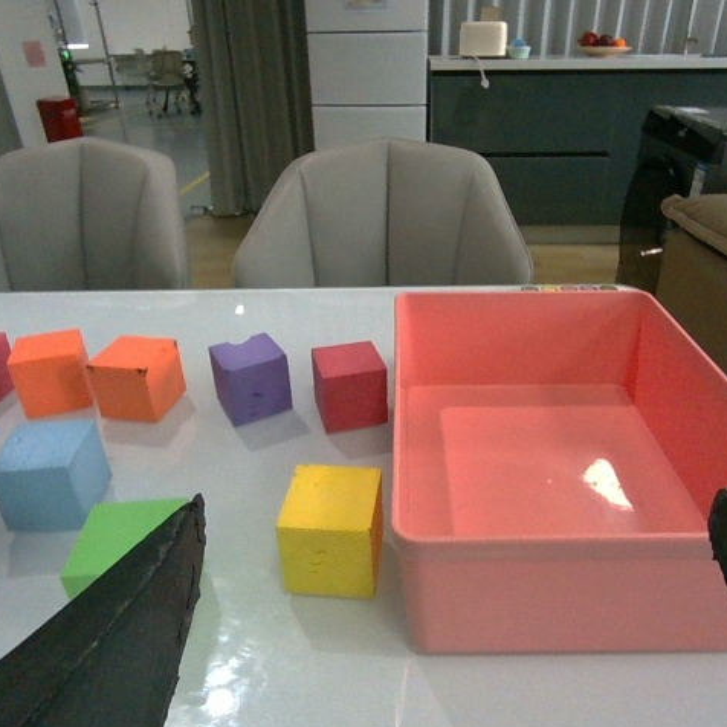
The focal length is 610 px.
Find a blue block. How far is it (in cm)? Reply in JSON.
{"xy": [48, 477], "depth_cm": 43.7}
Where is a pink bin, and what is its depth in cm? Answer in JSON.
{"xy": [570, 434], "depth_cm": 55.8}
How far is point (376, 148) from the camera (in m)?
1.061
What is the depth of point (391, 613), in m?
0.396
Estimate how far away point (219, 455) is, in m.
0.547
